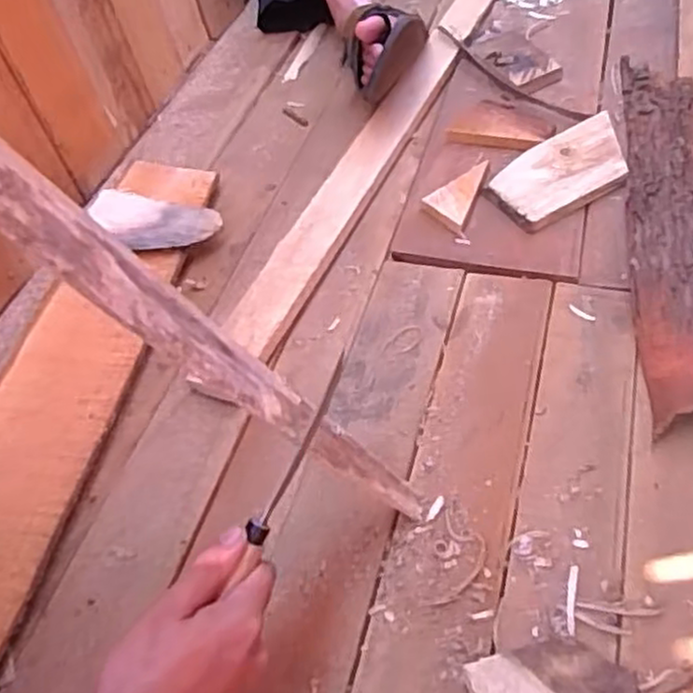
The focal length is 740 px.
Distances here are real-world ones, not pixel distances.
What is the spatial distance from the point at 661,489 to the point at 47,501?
492 millimetres

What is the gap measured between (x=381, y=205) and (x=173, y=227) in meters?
0.221

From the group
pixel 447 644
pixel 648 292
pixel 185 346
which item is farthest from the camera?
pixel 648 292

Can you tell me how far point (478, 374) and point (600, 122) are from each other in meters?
0.348

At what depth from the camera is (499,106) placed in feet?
2.793

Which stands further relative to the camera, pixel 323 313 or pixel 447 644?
pixel 323 313

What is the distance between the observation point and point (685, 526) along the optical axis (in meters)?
0.566

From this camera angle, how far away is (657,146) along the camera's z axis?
744 millimetres

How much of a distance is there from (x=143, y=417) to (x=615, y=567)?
0.417m

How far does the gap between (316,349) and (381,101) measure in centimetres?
35.1

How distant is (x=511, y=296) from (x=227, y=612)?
1.292ft

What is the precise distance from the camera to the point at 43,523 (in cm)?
65.0

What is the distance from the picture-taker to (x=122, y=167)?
87.4 cm

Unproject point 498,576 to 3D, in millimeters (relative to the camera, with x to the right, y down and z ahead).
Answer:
(118, 165, 577)

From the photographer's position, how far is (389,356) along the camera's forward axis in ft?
2.300

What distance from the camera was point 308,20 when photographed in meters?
1.034

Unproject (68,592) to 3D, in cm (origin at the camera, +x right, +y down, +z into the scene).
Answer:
(-20.1, 17.4, 62.7)

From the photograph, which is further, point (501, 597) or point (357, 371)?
point (357, 371)

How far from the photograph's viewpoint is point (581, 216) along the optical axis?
747 millimetres

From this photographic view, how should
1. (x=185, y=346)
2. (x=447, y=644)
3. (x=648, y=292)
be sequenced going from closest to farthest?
(x=185, y=346) → (x=447, y=644) → (x=648, y=292)

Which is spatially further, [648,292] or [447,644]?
[648,292]

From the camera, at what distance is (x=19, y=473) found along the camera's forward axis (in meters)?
0.677

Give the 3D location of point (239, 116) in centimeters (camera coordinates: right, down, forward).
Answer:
(-13.5, -30.5, 94.3)
